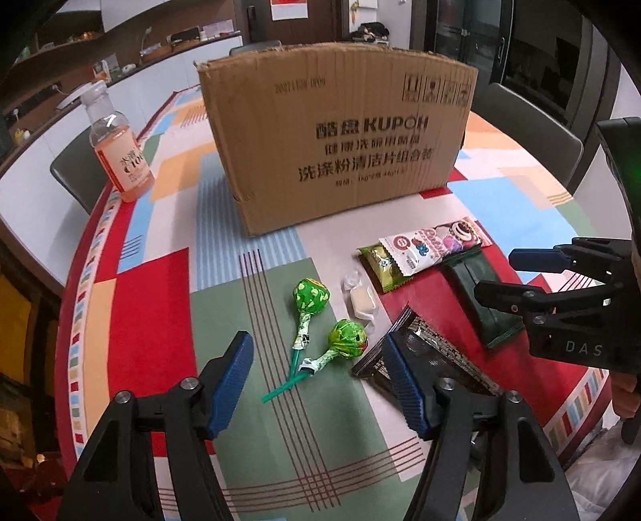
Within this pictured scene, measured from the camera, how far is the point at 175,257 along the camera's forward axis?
0.215 meters

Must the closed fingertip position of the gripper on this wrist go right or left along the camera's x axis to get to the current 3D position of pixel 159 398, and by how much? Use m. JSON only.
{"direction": "left", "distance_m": 0.056}

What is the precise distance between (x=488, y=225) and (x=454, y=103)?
138 mm

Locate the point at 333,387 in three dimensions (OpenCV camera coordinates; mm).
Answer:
(11, 75, 150)

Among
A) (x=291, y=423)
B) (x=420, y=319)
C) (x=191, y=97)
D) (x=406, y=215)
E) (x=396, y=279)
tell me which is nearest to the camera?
(x=291, y=423)

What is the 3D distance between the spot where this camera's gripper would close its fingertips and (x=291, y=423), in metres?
0.065

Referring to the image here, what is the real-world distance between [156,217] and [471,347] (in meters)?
0.355

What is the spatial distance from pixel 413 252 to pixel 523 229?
0.604 ft

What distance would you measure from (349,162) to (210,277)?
0.152 m

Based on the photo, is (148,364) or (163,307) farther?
(163,307)

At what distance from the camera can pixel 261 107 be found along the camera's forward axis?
0.409ft

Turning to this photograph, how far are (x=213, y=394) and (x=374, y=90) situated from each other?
195mm

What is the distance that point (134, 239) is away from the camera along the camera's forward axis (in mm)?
235

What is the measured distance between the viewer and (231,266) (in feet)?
0.676

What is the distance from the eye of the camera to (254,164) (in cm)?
15.7

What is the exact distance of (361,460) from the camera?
12.1cm

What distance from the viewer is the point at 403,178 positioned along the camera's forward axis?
21.7 cm

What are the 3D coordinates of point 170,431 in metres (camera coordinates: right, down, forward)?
(-0.042, 0.045, 0.050)

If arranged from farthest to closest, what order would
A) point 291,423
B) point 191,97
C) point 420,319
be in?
point 191,97 > point 420,319 > point 291,423

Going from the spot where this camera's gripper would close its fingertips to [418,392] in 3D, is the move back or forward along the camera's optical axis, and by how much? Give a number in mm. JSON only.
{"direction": "back", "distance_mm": 61}

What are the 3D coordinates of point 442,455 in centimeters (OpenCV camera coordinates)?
(3.0, 4.4, 4.2)

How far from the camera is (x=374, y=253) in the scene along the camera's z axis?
190 millimetres

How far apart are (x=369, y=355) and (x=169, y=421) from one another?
125 millimetres

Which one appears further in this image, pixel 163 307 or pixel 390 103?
pixel 163 307

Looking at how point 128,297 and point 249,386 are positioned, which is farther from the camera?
point 128,297

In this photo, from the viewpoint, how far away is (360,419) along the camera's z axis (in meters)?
0.137

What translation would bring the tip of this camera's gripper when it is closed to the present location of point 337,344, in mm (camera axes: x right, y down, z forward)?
(12, 9, 15)
